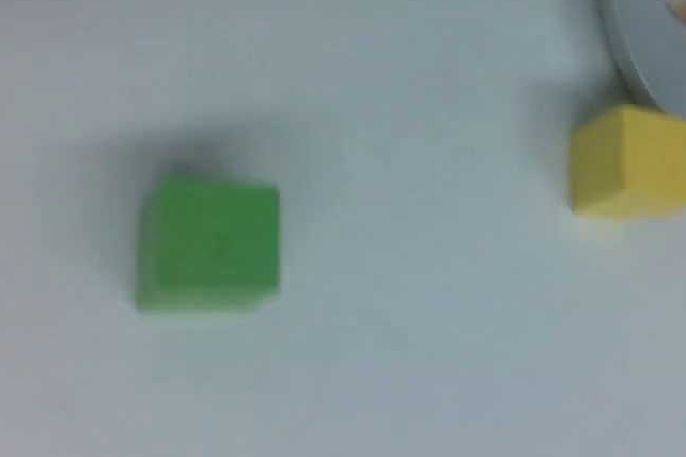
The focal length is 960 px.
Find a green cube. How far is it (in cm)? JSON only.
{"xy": [212, 220], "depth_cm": 27.5}
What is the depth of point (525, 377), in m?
0.346
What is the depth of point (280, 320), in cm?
31.1
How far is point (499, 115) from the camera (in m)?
0.373
